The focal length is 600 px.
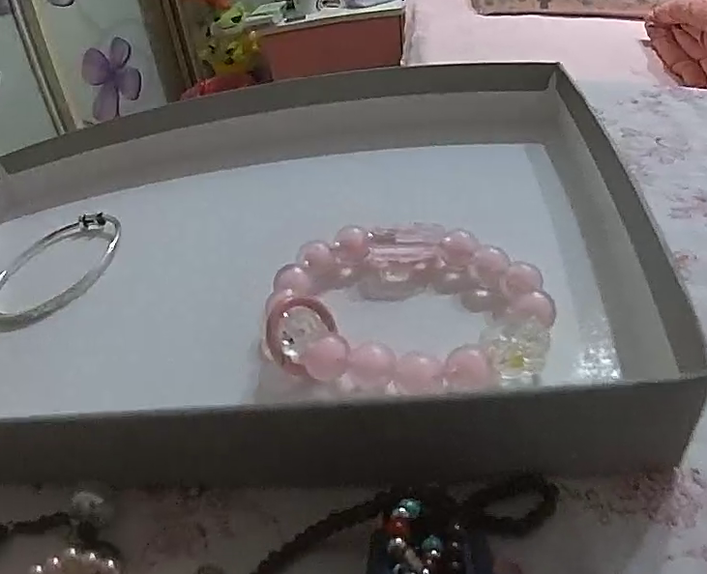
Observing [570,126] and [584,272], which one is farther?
[570,126]

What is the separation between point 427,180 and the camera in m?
0.252

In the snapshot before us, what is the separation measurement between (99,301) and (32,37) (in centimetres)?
151.5

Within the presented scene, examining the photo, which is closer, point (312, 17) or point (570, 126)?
point (570, 126)

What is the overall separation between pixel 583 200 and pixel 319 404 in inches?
5.83

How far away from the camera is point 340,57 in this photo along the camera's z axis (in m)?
1.877

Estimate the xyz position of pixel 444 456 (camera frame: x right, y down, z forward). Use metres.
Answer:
(0.020, 0.038, 0.128)

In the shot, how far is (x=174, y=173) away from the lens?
30.4 cm

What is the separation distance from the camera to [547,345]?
0.163m

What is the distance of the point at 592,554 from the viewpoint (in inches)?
4.57

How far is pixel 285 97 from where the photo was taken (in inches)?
11.59

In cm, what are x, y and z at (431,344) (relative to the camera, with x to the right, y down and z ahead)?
(2.3, 1.7, 17.3)

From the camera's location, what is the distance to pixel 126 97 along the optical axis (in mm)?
1824

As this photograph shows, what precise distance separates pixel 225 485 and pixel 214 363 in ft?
0.163

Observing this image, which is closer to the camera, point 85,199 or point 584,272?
point 584,272

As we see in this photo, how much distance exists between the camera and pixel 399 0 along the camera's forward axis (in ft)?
5.922

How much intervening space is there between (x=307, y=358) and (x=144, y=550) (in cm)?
6.9
